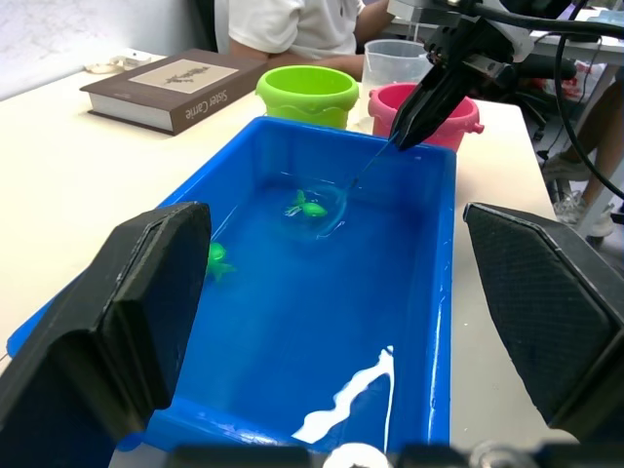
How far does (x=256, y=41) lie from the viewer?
0.812 m

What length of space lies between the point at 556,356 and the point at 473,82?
0.838 ft

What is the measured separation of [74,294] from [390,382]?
0.202 meters

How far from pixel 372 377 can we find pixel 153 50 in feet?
2.878

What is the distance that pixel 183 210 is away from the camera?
80 millimetres

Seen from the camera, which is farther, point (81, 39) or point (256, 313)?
point (81, 39)

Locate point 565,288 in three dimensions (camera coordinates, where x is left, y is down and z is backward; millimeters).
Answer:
(-43, 9, -62)

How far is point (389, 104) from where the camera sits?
0.428 metres

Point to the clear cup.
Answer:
(396, 59)

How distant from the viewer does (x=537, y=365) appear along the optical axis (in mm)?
70

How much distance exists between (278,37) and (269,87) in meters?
0.515

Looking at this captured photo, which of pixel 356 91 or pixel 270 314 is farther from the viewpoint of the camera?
pixel 356 91

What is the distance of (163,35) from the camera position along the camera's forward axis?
0.858 meters

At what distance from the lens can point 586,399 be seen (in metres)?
0.060

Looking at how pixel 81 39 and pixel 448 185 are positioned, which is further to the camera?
pixel 81 39

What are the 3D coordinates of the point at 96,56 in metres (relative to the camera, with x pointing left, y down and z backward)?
(0.404, -0.335, -0.720)

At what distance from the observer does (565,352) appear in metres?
0.063

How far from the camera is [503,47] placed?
9.98 inches
